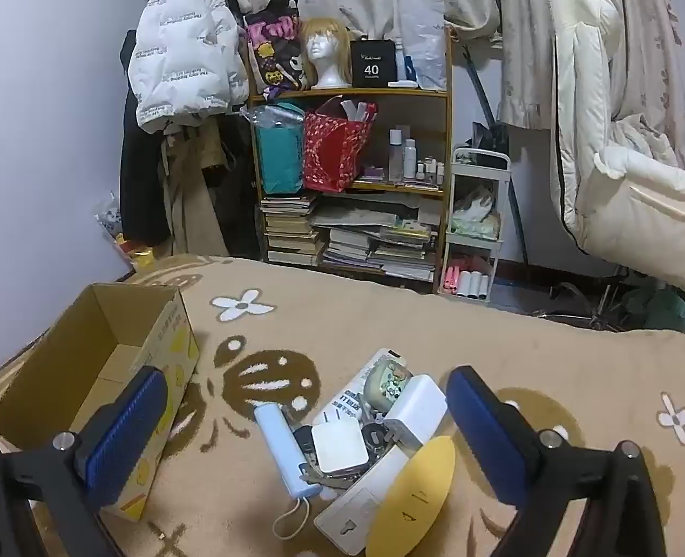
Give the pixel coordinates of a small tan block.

I can't see the small tan block here.

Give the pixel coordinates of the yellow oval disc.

(411, 503)

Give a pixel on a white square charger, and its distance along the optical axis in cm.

(341, 441), 29.4 centimeters

